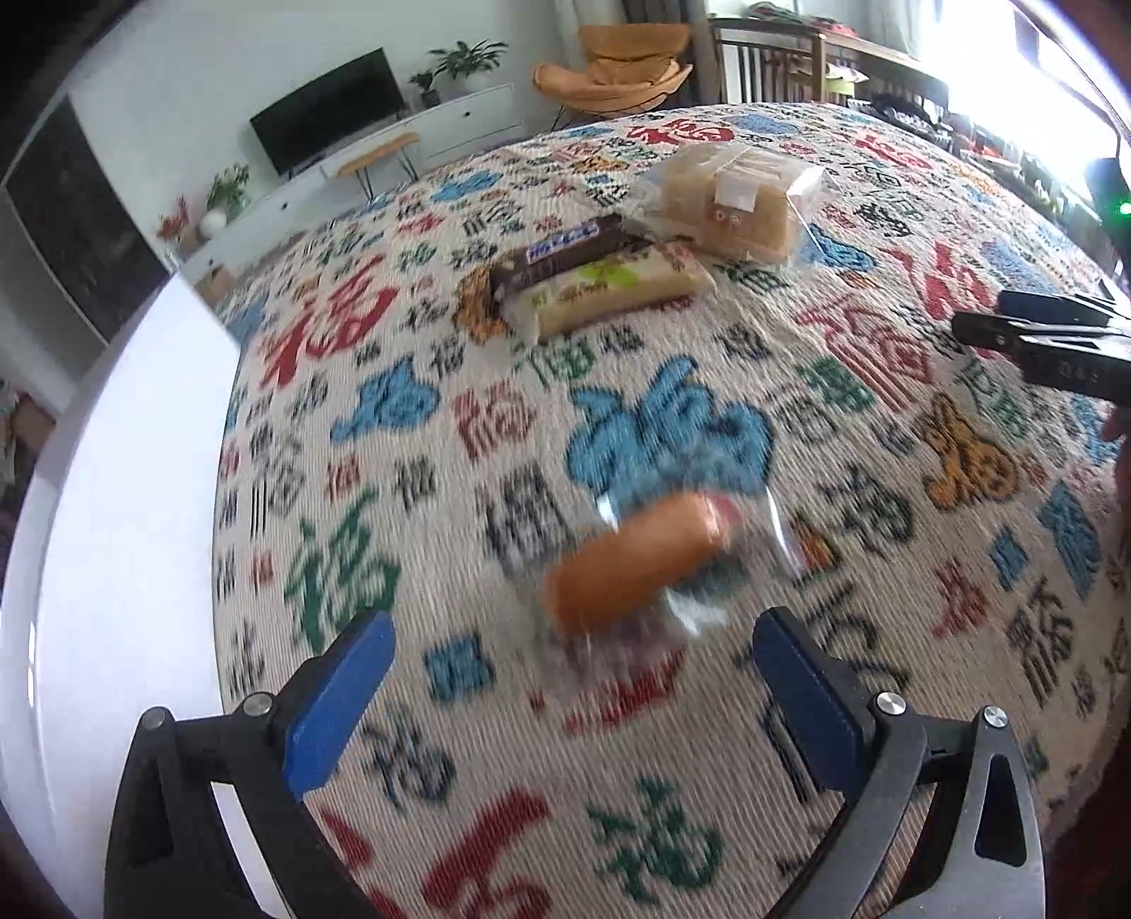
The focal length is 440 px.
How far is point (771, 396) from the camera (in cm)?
15.9
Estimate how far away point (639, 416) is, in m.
0.166
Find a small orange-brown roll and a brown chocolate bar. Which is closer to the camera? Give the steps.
Small orange-brown roll: pixel (614, 572), depth ≈ 12.4 cm
Brown chocolate bar: pixel (591, 240), depth ≈ 21.2 cm
Comparison: 12.4 < 21.2
Answer: small orange-brown roll
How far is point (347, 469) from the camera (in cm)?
18.6
